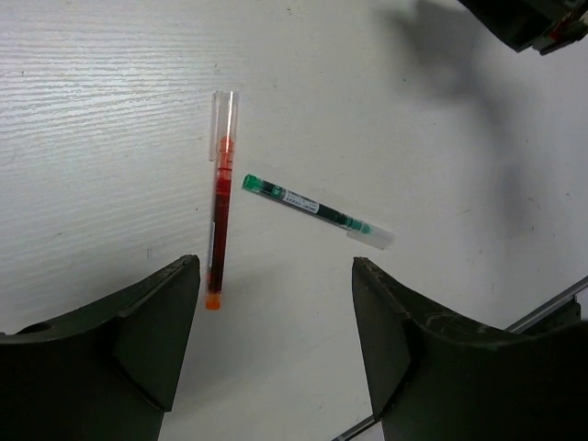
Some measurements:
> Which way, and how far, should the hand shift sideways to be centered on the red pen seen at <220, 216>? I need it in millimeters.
Around 38 mm to the left.
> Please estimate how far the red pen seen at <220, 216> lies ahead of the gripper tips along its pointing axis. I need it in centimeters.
Approximately 6.9 cm.
